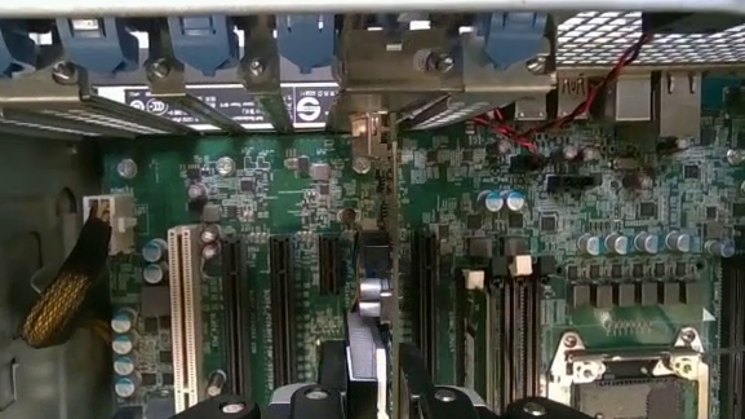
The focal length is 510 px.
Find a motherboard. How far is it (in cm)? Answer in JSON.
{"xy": [559, 273], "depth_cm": 22.6}
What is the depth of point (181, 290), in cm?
20.8
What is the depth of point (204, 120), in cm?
17.2
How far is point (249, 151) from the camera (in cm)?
21.8
